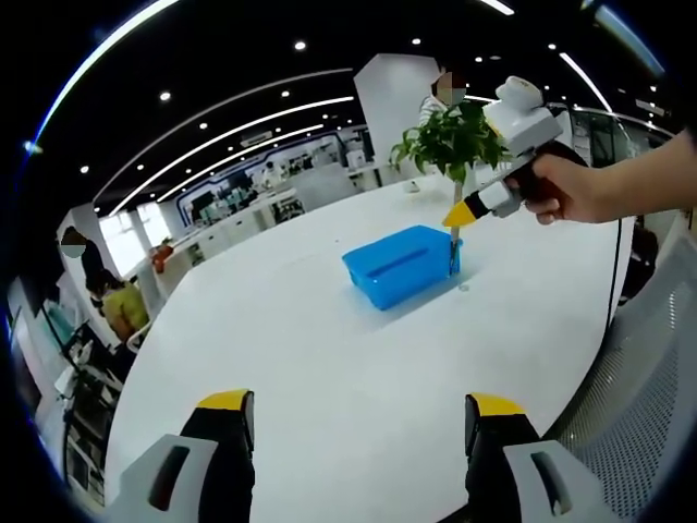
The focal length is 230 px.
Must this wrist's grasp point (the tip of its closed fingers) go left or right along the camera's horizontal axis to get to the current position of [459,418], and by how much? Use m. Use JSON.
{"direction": "right", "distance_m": 0.084}

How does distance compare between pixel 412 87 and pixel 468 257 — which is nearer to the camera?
pixel 468 257

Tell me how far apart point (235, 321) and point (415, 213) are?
56.0 centimetres

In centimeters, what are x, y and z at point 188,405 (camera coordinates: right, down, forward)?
(-26.0, 18.6, 23.5)

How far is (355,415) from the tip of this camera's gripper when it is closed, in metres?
0.11

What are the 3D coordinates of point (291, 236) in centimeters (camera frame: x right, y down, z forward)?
(-25.0, -16.2, 78.2)

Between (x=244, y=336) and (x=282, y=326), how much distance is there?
0.08 m

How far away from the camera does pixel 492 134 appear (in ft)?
1.66

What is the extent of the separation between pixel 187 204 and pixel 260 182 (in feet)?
6.11

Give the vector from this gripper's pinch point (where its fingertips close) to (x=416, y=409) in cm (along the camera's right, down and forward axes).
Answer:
(4.8, 6.1, 7.2)

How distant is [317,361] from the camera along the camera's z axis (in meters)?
0.27

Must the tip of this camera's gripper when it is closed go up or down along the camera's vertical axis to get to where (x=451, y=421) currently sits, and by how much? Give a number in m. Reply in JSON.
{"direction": "down", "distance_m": 0.065}

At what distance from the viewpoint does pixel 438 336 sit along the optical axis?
256mm

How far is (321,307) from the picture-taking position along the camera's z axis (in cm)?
36.8

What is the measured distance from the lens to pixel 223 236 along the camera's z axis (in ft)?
7.41

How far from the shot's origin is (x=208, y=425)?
61 millimetres

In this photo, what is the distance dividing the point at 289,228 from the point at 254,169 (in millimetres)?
4633

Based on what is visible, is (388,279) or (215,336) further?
(215,336)

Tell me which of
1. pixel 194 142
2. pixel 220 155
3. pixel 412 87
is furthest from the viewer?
pixel 220 155

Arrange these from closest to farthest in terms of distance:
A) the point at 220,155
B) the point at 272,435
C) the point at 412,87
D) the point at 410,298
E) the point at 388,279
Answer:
the point at 272,435 → the point at 388,279 → the point at 410,298 → the point at 412,87 → the point at 220,155

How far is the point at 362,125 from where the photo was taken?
13.601ft

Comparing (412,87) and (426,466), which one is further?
(412,87)

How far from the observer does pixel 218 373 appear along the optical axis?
288 millimetres

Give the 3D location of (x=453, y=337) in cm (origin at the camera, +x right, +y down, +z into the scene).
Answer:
(10.8, 6.4, 24.8)

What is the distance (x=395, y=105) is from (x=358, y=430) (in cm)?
336.2

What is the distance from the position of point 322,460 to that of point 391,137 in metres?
3.46

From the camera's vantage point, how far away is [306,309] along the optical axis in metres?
0.37
